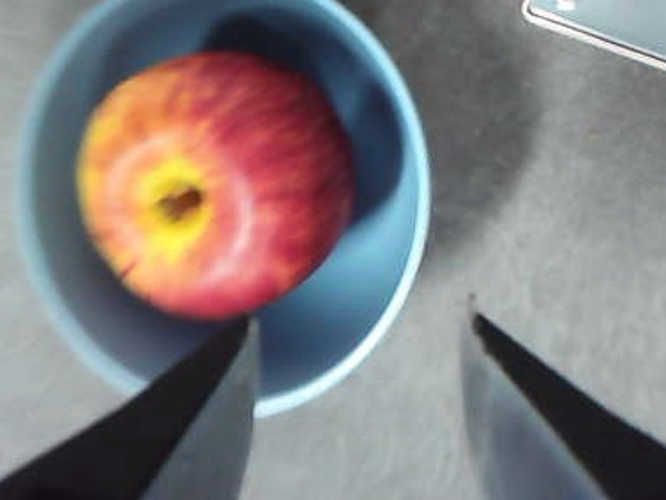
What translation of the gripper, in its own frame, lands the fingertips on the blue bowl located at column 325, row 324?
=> 0.011 m left, 0.053 m down, 0.088 m forward
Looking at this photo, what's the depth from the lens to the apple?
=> 0.201 m
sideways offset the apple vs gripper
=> 0.038 m left
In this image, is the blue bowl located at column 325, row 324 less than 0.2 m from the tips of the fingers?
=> yes
